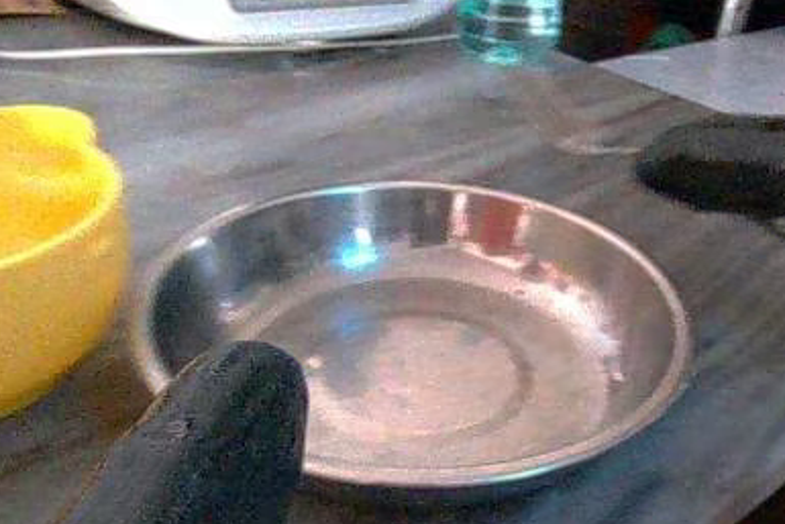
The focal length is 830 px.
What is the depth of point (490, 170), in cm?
41.8
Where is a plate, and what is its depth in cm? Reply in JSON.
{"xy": [414, 331], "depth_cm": 27.9}
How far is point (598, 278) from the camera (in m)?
0.292
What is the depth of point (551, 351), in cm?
27.8
